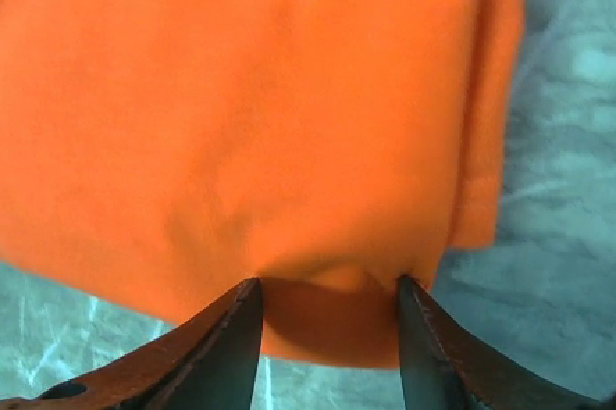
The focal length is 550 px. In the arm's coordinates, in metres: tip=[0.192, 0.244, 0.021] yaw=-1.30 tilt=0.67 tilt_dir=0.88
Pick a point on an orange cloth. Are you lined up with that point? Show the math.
Orange cloth: pixel (164, 97)
Spot straight below the gripper: (331, 291)
Offset right in the image ≈ -0.050 m
Offset up in the image ≈ 0.050 m
Image right, in the arm's axes = (cos(yaw), sin(yaw)) = (cos(-1.30), sin(-1.30)) = (0.267, -0.964)
Image up, in the arm's axes = (-sin(yaw), cos(yaw)) = (0.964, 0.267)
Move = offset right * image right + offset up * image up = -0.050 * (0.267, -0.964) + 0.050 * (0.964, 0.267) = (0.035, 0.062) m
Target = tip + move = (0.192, 0.244) + (0.035, 0.062) = (0.227, 0.306) m
Distance to move = sqrt(0.035^2 + 0.062^2) = 0.071 m
Lined up (within 0.02 m)? 0.071 >= 0.02, so no
